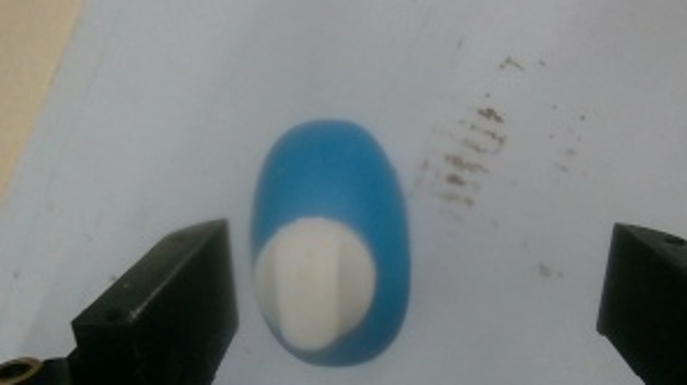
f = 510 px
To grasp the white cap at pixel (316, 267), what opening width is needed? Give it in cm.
Roughly 3.3 cm.
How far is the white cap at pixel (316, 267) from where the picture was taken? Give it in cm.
The camera is 13.0 cm from the white cap at pixel (316, 267).
